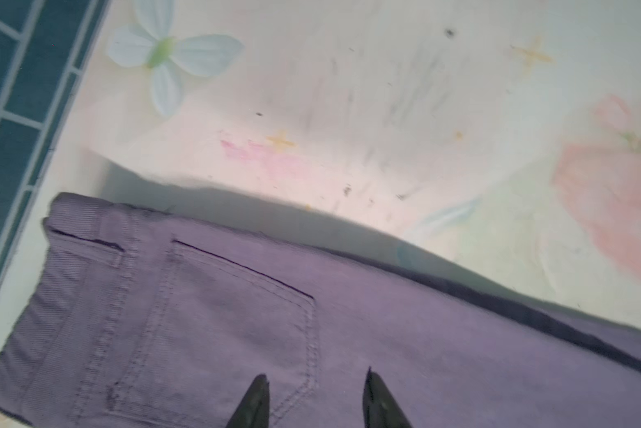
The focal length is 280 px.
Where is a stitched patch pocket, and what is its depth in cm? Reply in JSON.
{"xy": [230, 322], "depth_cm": 21.8}
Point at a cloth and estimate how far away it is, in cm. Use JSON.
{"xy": [173, 305], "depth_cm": 21.7}
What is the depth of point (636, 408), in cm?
19.8
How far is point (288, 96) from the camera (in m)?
0.220
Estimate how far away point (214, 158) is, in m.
0.226
